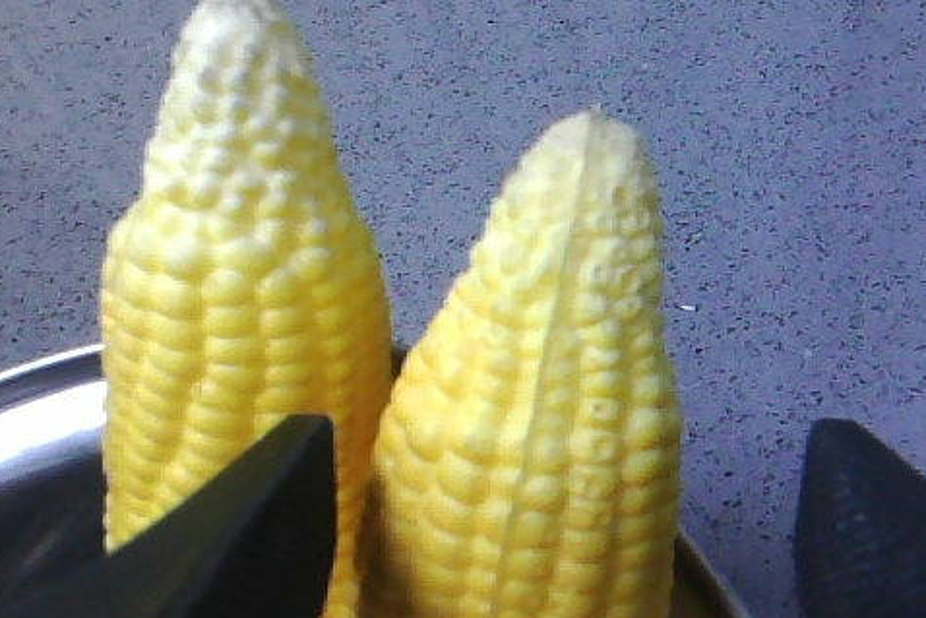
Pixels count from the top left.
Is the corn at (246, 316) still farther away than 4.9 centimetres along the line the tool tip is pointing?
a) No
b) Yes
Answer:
a)
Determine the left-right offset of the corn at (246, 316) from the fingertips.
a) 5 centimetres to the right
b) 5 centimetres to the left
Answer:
b)
